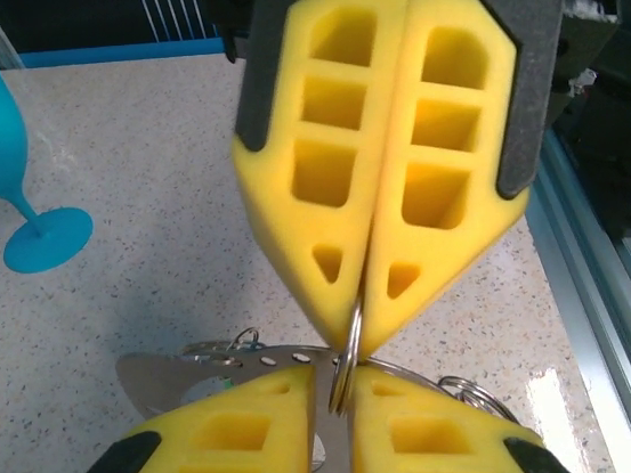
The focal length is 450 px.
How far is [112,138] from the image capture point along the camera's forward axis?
490 millimetres

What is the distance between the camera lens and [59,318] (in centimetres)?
33.6

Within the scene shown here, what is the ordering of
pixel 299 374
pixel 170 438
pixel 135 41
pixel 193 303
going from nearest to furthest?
pixel 170 438
pixel 299 374
pixel 193 303
pixel 135 41

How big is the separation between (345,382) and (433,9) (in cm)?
6.6

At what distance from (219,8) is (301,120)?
5.8 cm

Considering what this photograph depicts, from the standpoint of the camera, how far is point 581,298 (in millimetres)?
311

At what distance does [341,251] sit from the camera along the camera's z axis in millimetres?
73

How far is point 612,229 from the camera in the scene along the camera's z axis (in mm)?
331

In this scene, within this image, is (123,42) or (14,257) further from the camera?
(123,42)

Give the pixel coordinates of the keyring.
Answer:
(352, 342)

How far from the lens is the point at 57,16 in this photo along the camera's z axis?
2.120 feet

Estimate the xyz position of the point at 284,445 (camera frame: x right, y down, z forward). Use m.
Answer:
(-0.004, 0.029, 0.063)

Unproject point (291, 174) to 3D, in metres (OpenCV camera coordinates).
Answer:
(-0.004, -0.010, 0.076)

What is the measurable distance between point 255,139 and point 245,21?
0.06m

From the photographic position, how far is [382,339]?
74 millimetres

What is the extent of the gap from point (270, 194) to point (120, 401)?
0.27 metres

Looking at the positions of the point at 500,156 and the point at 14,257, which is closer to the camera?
the point at 500,156

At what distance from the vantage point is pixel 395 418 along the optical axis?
0.07 meters
